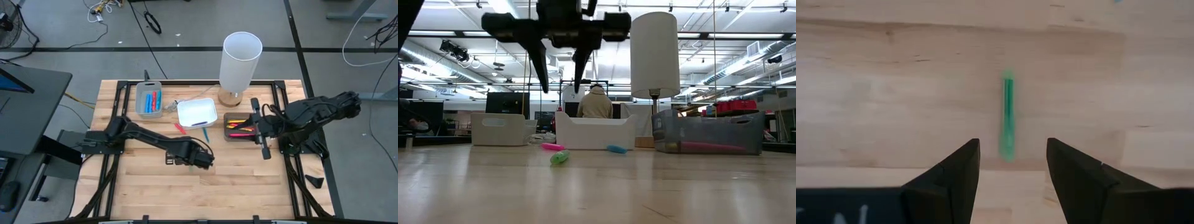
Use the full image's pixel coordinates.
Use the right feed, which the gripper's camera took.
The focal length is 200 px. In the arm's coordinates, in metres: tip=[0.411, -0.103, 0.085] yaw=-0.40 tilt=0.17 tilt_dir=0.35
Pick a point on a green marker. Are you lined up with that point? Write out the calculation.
Green marker: pixel (1007, 118)
Where the gripper would land: (996, 112)
Offset right in the image ~ 0.011 m
Offset up in the image ~ -0.006 m
Image right, in the arm's axes = (cos(yaw), sin(yaw)) = (cos(-0.40), sin(-0.40)) = (0.921, -0.389)
Image up, in the arm's axes = (-sin(yaw), cos(yaw)) = (0.389, 0.921)
Move = offset right * image right + offset up * image up = 0.011 * (0.921, -0.389) + (-0.006) * (0.389, 0.921) = (0.008, -0.010) m
Goal = tip + move = (0.411, -0.103) + (0.008, -0.010) = (0.419, -0.113) m
Length of the move = sqrt(0.008**2 + (-0.010)**2) = 0.013 m
Lined up (within 0.02 m)? 0.013 < 0.02, so yes
